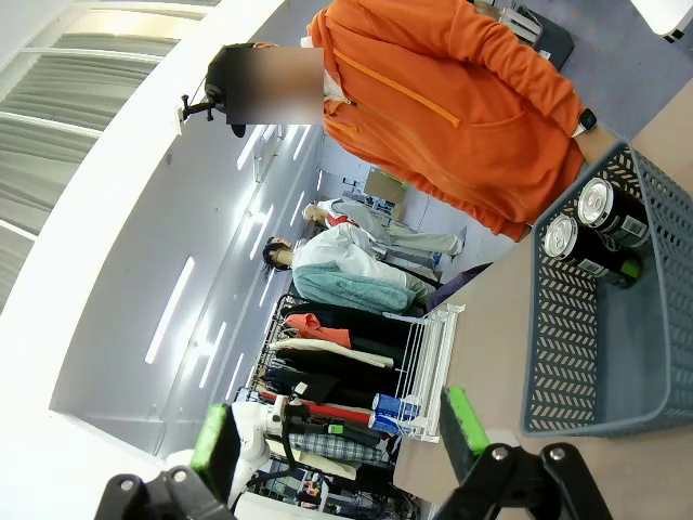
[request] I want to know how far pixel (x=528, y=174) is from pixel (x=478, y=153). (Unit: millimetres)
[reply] 112 mm
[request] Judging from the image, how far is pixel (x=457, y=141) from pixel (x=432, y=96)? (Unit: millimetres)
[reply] 94 mm
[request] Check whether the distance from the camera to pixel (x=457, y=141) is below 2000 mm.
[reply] Yep
